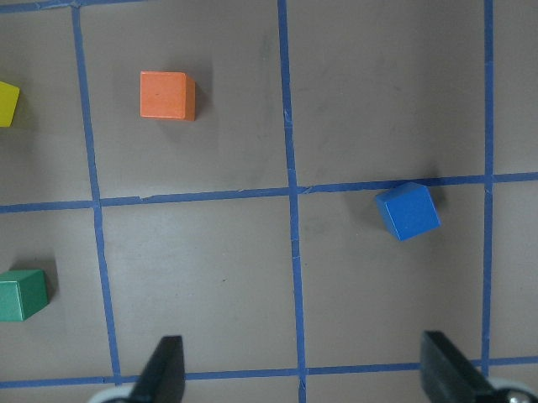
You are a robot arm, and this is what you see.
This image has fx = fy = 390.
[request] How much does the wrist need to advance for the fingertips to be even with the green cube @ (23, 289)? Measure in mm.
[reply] The remaining forward travel before the fingers are even with the green cube @ (23, 289) is 291 mm.
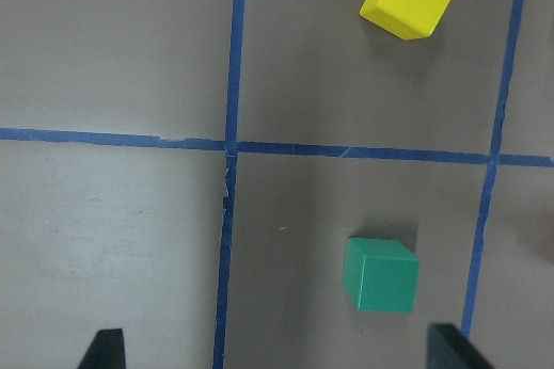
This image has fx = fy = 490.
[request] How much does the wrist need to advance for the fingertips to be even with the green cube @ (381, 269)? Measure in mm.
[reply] The remaining forward travel before the fingers are even with the green cube @ (381, 269) is 250 mm.
